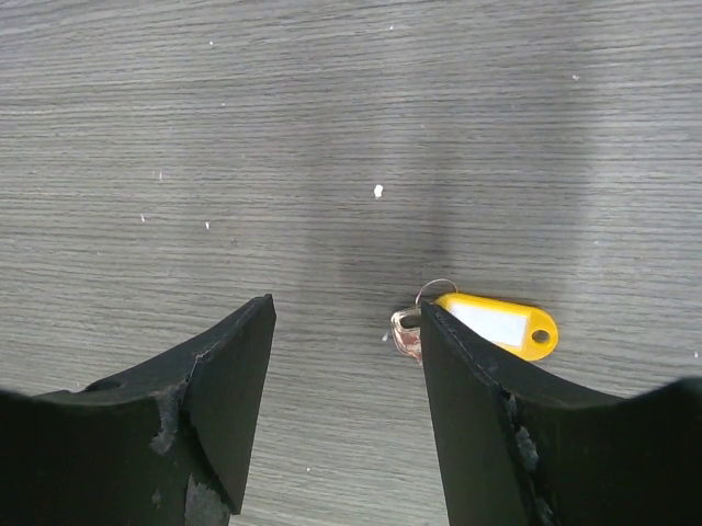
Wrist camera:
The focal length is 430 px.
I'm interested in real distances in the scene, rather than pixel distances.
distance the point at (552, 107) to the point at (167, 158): 16.3 centimetres
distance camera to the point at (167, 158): 19.6 centimetres
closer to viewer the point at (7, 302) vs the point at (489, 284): the point at (489, 284)
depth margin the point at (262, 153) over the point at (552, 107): 2.8 centimetres
